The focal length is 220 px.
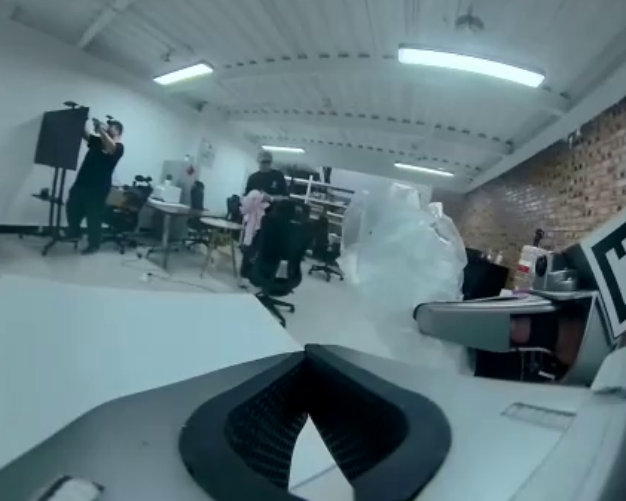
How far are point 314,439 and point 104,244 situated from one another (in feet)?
11.482

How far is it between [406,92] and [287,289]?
2668 millimetres

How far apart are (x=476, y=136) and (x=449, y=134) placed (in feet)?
1.375

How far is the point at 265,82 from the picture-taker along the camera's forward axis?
2.675 meters

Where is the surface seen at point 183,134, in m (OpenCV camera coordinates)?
(-2.394, -2.140, 3.453)

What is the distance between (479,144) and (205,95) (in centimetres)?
468.1

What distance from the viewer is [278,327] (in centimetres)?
61.8

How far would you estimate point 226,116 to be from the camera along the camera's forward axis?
13.093 ft

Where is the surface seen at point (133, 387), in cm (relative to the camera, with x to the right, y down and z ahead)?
(-29.4, 23.8, 28.2)

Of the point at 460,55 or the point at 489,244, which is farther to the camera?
the point at 489,244

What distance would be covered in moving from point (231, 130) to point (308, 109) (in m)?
2.068

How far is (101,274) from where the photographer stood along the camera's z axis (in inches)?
67.69

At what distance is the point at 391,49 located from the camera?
1.650 meters

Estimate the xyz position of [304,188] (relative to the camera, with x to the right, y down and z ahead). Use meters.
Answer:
(-0.188, -1.377, 4.820)

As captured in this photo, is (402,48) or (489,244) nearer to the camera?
(402,48)

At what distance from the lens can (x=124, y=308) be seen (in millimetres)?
461

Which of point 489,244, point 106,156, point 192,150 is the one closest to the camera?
point 106,156

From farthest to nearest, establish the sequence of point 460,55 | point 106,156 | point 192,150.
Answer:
1. point 192,150
2. point 106,156
3. point 460,55

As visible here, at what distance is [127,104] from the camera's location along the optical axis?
2361 millimetres

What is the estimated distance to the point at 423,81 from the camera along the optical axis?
185.6cm

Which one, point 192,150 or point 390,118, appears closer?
point 390,118

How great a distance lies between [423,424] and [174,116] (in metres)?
4.669

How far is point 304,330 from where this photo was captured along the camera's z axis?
2.016 meters
